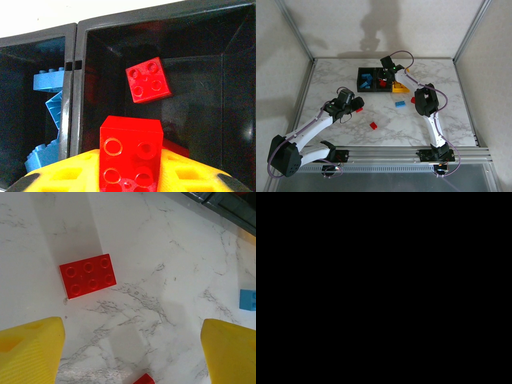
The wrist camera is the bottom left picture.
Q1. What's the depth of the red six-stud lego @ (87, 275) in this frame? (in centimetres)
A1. 17.2 cm

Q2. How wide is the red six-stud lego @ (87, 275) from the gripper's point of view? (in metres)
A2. 0.031 m

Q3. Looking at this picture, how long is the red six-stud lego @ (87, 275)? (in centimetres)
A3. 4.7 cm

